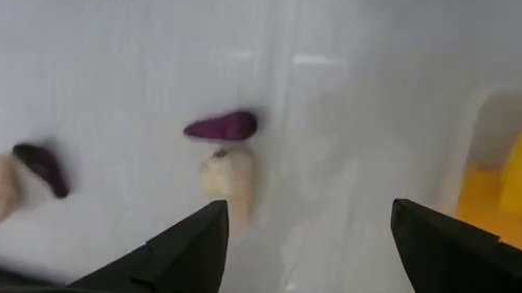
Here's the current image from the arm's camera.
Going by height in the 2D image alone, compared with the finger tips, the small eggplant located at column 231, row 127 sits higher.
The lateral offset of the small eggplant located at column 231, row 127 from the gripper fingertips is 4.3 centimetres to the left.
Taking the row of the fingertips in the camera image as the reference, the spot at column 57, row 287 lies below it.
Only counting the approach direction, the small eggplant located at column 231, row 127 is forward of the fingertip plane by 13.5 centimetres.
